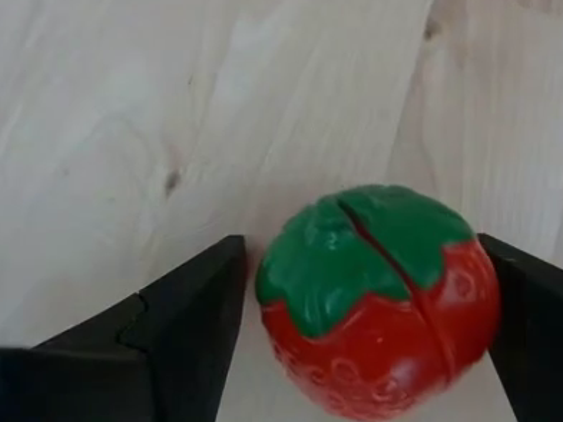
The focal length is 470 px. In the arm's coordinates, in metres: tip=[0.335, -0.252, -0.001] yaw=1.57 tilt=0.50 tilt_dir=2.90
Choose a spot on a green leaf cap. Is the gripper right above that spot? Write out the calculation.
Green leaf cap: at (321, 262)
Where the gripper would land: (345, 255)
Error right in the picture ≈ -0.010 m
Error up in the picture ≈ -0.001 m
Picture right, in the arm's axes = (cos(yaw), sin(yaw)) = (cos(1.57), sin(1.57)) = (0.001, 1.000)
Picture up, in the arm's axes = (-sin(yaw), cos(yaw)) = (-1.000, 0.001)
Move = error right × picture right + error up × picture up = -0.010 × (0.001, 1.000) + (-0.001) × (-1.000, 0.001) = (0.001, -0.010) m
New position = tip + move = (0.335, -0.252) + (0.001, -0.010) = (0.336, -0.262) m
Distance to move = √(0.001² + (-0.010)²) = 0.010 m
Lined up (within 0.02 m)? 0.010 < 0.02, so yes
